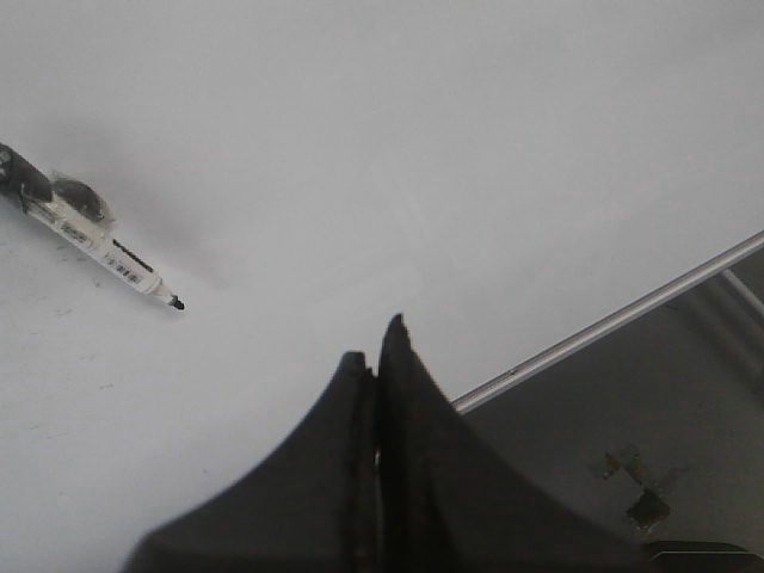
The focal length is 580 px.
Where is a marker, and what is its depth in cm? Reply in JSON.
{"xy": [62, 203], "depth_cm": 30.2}
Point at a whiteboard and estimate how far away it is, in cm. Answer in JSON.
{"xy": [492, 172], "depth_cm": 40.8}
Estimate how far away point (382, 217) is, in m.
0.391
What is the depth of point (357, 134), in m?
0.363
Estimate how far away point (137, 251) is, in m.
0.344
